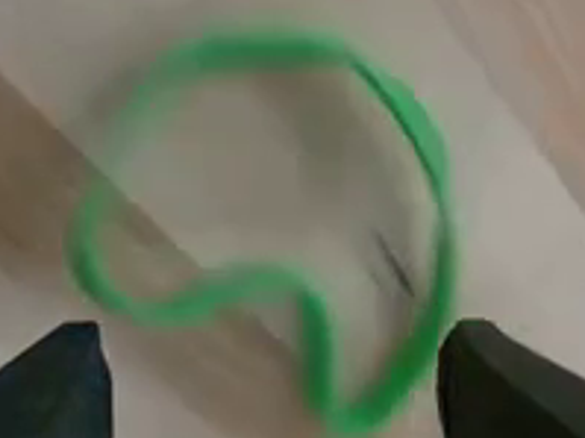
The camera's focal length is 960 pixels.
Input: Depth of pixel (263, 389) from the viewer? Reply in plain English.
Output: Around 13.5 cm.
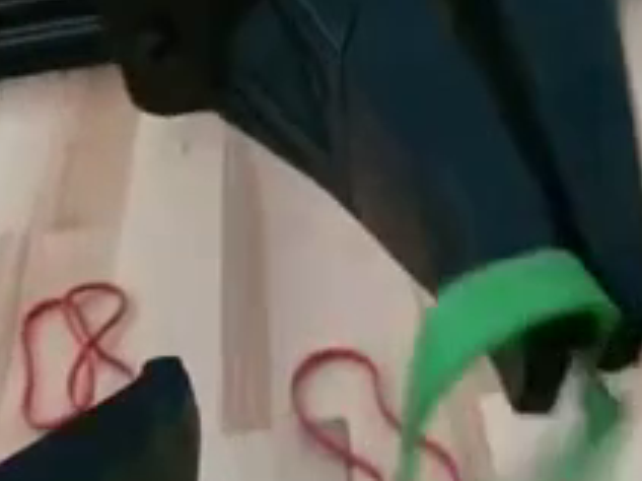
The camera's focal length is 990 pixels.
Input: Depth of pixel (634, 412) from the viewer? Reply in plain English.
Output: Around 31.1 cm.
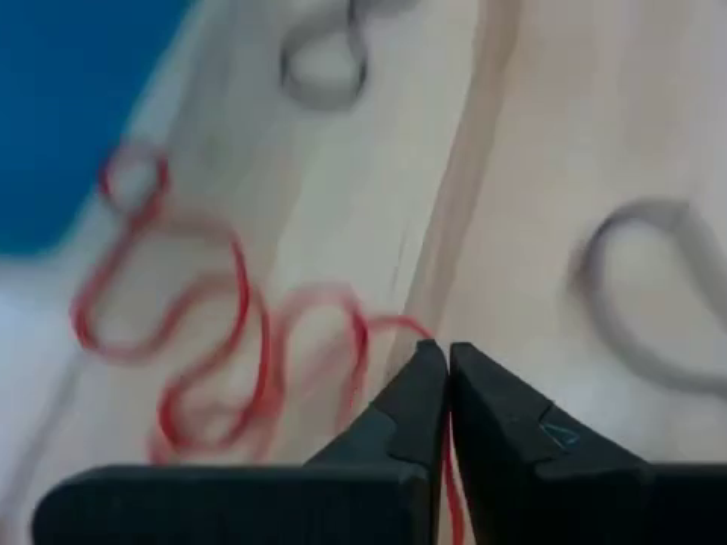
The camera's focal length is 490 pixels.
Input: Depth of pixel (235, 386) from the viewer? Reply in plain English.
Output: Around 14.6 cm.
